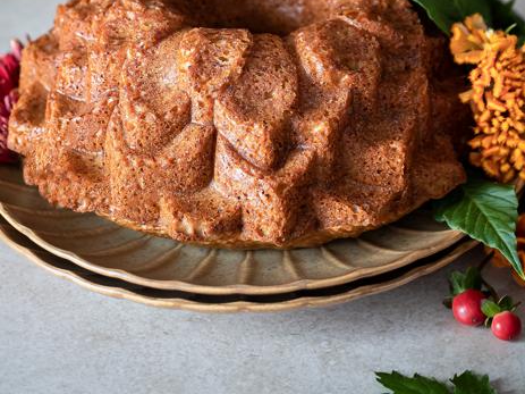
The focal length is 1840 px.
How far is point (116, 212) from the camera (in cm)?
91.3
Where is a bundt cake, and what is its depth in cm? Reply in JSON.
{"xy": [240, 94], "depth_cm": 90.9}
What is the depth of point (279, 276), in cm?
90.8
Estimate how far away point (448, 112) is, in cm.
96.3
